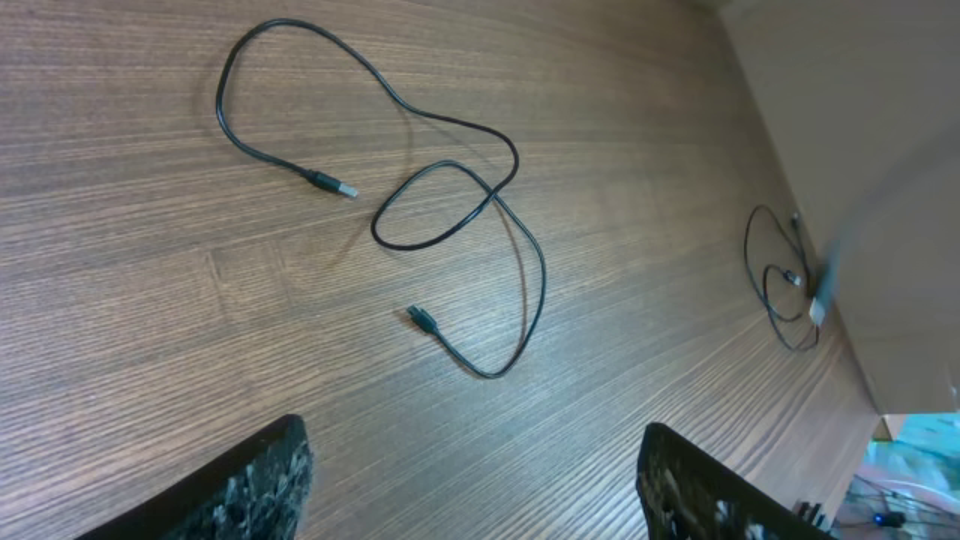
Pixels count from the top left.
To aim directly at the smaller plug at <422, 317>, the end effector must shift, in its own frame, down.
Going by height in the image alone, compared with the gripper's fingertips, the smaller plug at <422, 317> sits higher.
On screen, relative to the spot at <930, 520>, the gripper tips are higher.
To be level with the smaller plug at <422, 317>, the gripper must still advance 215 mm.
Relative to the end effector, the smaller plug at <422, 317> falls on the left.
